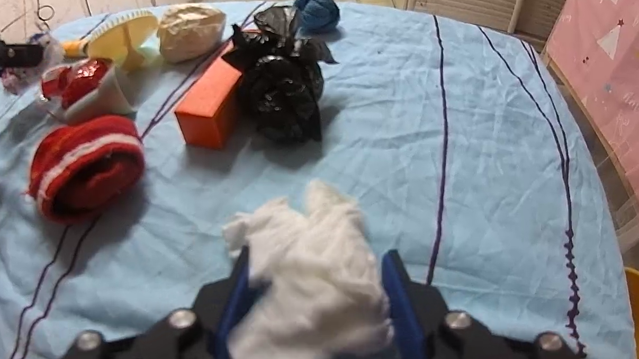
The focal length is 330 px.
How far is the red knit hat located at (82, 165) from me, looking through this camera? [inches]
5 inches

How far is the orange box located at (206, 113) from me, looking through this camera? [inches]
6 inches

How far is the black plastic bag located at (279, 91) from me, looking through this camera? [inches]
6 inches

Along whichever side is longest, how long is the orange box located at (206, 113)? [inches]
2 inches

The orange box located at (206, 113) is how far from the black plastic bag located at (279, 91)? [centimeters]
4 centimeters

